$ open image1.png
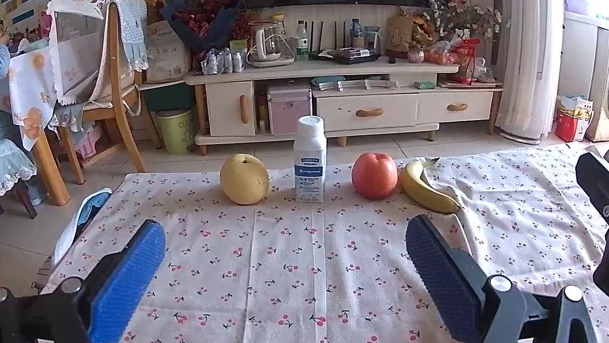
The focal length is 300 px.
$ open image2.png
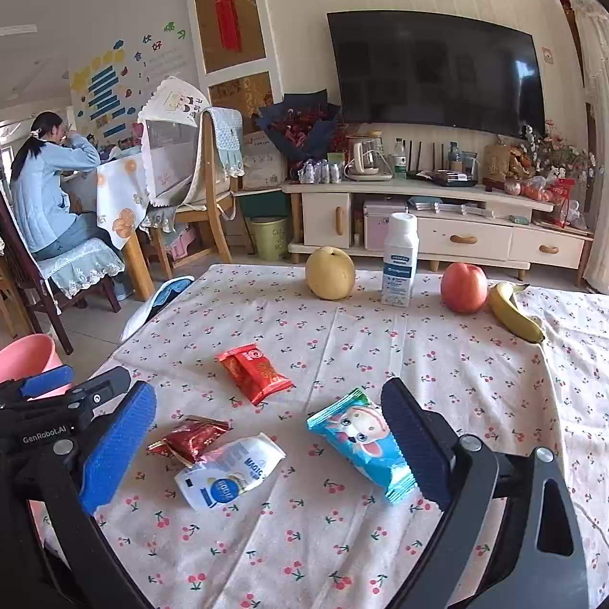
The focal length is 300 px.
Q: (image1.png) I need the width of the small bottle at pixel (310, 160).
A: Around 0.049 m across.
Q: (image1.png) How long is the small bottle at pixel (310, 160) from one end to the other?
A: 0.141 m, roughly.
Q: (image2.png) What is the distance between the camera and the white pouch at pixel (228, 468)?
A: Somewhere near 0.220 m.
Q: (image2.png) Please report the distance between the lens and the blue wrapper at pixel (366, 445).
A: Roughly 0.219 m.
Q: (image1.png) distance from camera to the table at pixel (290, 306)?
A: Close to 0.298 m.
